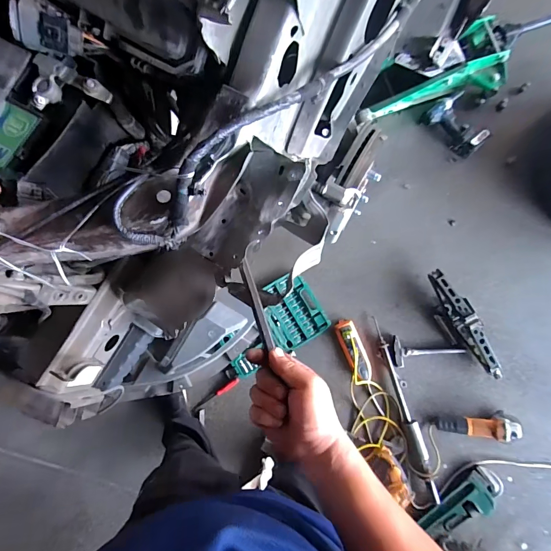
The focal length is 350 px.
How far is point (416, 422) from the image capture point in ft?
3.978

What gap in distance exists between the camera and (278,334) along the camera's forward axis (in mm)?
1291

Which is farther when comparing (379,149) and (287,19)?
(379,149)

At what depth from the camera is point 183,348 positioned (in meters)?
0.943

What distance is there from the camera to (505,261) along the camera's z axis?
1.348m

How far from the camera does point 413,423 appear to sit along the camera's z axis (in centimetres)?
122.0

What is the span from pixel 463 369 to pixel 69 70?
134.7cm

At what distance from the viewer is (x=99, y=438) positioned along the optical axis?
1.301 metres

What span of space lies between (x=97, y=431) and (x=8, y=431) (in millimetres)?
293

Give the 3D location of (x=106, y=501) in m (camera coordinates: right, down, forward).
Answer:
(-0.633, 0.843, 1.308)

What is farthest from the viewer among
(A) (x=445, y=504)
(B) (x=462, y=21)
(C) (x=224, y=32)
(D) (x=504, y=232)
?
(D) (x=504, y=232)

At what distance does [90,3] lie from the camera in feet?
1.124

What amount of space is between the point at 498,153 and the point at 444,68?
1.307 feet

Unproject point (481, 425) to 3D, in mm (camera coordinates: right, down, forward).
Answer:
(691, 503, 1174)

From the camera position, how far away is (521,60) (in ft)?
4.773

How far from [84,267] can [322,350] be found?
0.911m

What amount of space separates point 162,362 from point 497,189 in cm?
139.9

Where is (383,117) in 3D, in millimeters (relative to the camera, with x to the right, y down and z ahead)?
(451, -661, 1464)

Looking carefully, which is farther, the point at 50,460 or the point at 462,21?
the point at 50,460

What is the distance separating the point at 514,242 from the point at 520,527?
1001mm

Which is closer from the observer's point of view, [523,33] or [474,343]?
[474,343]

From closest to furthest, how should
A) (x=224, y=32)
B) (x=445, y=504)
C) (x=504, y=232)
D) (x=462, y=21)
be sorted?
(x=224, y=32)
(x=462, y=21)
(x=445, y=504)
(x=504, y=232)

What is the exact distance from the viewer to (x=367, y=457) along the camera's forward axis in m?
1.210
